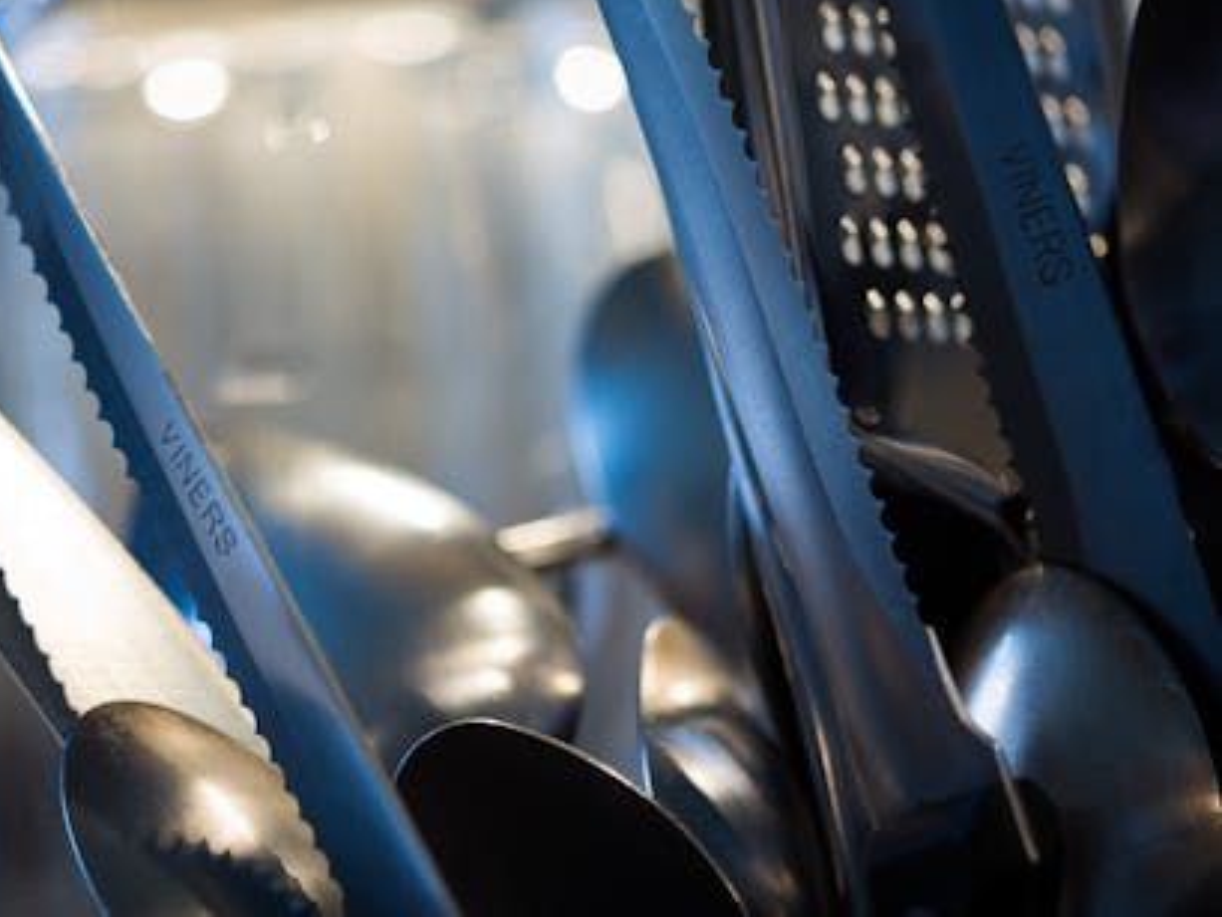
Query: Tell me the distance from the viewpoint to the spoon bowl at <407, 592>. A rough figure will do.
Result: 39 centimeters
